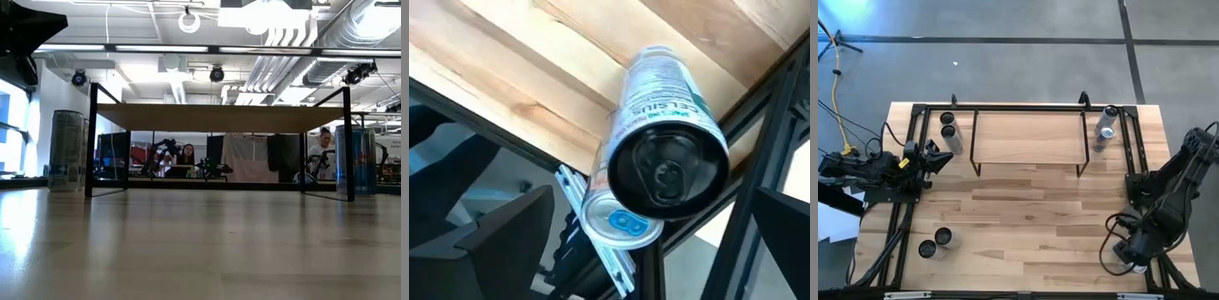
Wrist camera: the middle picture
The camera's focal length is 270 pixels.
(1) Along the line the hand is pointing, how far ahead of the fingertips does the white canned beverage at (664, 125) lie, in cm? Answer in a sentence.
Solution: Only counting the approach direction, the white canned beverage at (664, 125) is forward of the fingertip plane by 1.3 centimetres.
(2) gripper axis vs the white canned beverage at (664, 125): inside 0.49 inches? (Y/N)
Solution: N
